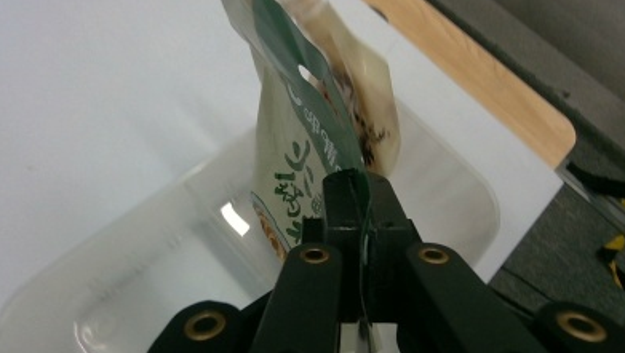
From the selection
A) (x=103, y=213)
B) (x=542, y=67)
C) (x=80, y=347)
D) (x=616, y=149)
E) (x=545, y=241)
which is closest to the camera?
(x=80, y=347)

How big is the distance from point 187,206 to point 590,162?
133.5 cm

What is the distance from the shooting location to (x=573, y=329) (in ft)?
0.173

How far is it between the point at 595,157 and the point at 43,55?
143.9 centimetres

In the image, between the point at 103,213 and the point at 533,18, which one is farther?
the point at 533,18

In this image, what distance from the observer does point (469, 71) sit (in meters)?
0.374

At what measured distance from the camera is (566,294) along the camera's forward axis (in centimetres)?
95.2

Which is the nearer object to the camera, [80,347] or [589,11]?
[80,347]

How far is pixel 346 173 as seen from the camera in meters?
0.106

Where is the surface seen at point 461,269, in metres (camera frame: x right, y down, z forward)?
(0.029, 0.018, 0.066)

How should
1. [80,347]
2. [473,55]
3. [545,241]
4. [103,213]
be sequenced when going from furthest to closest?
[545,241] → [473,55] → [103,213] → [80,347]

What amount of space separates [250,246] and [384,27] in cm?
25.7

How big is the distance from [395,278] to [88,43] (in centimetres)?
33.1

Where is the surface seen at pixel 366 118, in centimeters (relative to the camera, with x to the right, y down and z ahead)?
(1.8, -1.9, 11.2)

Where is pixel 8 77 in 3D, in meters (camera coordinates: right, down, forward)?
(-0.235, -0.077, 0.274)

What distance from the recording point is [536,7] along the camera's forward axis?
1.389 metres

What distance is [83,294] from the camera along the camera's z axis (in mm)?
219

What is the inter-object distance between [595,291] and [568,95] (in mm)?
685

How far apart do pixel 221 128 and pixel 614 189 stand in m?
1.232

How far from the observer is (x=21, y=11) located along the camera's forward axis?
30.0 centimetres

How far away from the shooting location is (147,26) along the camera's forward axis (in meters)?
0.313

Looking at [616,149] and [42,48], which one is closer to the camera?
[42,48]

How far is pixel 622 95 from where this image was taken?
1258mm
